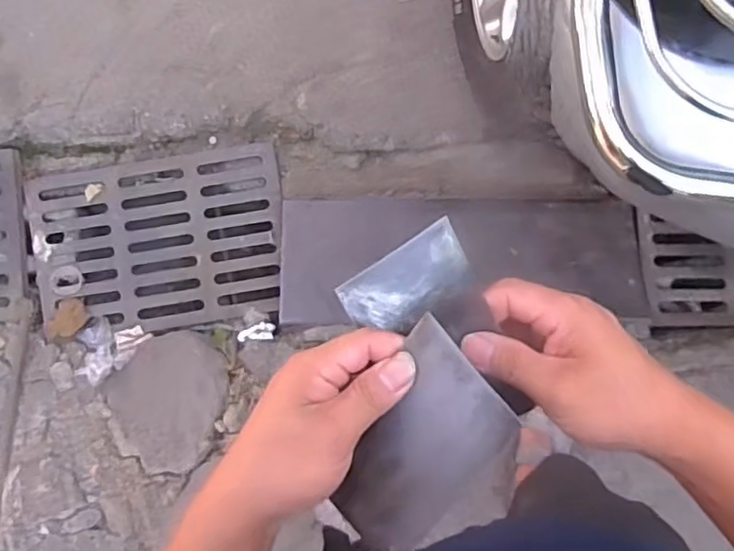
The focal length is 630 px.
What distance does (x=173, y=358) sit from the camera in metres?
1.462

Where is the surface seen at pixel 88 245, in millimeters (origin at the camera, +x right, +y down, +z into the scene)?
(-685, -77, 1530)

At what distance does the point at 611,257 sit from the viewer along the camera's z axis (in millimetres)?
1549

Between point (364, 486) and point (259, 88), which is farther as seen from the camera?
point (259, 88)

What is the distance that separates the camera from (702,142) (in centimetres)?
71.1

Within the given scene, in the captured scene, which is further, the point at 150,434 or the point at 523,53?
the point at 150,434

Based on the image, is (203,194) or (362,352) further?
(203,194)

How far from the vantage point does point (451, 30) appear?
5.024 ft

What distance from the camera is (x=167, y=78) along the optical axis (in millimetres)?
1535

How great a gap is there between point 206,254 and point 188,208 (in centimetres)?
12.2

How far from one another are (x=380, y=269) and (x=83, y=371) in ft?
4.251

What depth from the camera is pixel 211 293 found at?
1.546 meters

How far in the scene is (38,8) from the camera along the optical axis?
5.097 feet

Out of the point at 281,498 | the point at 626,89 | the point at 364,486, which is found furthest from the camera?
the point at 626,89

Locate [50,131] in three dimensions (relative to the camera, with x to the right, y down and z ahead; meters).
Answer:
(-0.776, -0.354, 1.500)

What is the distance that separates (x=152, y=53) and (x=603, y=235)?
1.219m

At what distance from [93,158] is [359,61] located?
702 mm

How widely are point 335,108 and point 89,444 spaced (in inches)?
37.66

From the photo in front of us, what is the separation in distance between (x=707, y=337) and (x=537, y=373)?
52.48 inches

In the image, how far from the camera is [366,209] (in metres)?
1.539

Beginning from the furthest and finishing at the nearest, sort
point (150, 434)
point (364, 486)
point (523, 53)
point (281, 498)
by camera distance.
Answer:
point (150, 434)
point (523, 53)
point (364, 486)
point (281, 498)

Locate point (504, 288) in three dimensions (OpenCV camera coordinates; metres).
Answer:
(0.078, 0.007, 0.360)

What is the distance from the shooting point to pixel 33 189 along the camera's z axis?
151.7 centimetres
